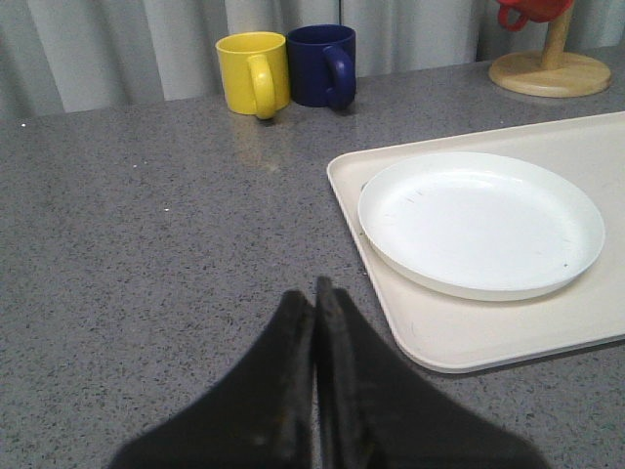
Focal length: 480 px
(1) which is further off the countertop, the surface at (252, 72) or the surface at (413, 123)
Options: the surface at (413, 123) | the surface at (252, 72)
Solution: the surface at (252, 72)
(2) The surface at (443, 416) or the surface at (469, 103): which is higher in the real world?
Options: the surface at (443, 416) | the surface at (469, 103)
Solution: the surface at (443, 416)
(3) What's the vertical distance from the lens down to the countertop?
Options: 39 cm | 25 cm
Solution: 25 cm
